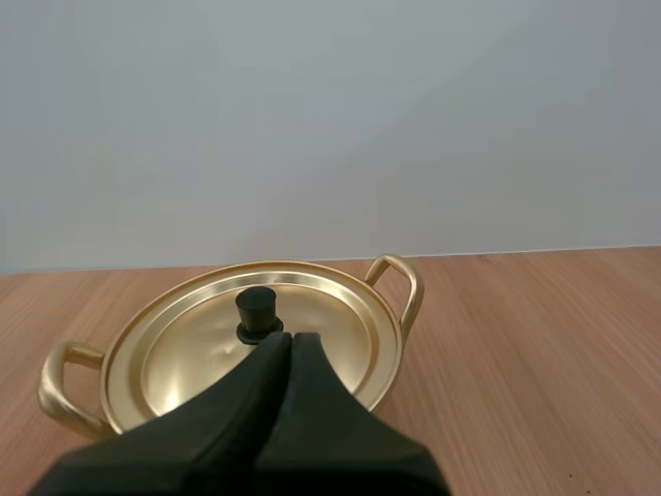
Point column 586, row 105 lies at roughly 38.4 centimetres from the camera.
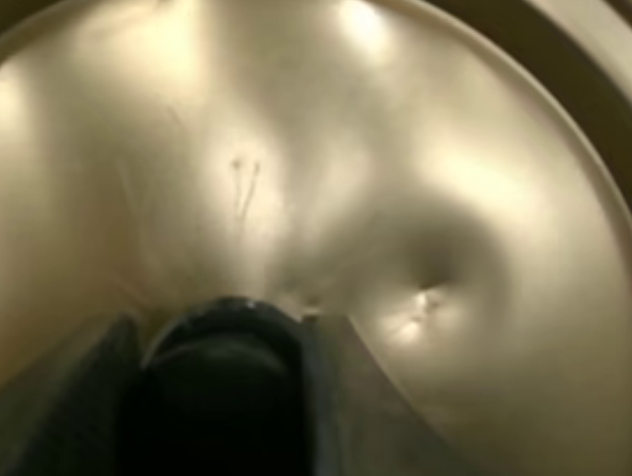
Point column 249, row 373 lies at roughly 11.8 centimetres from the camera.
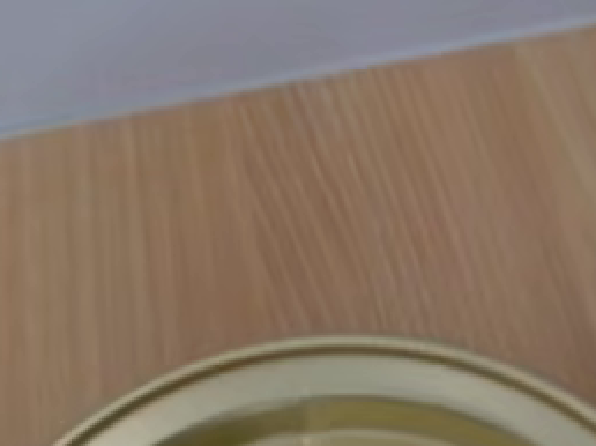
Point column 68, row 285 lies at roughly 27.9 centimetres from the camera.
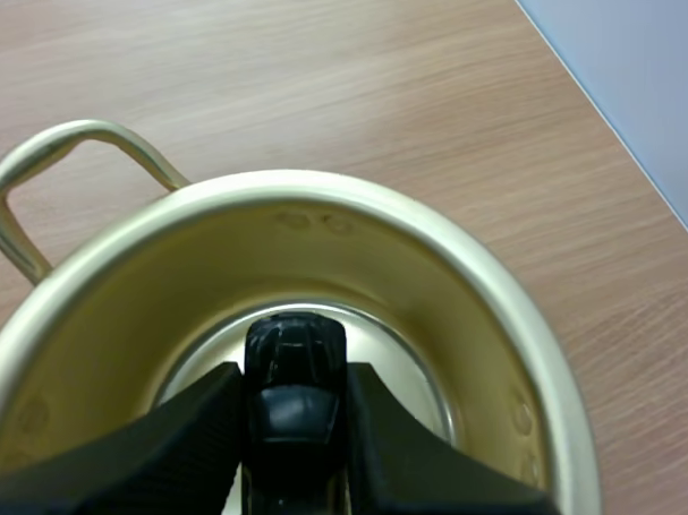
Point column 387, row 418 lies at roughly 8.0 centimetres from the camera.
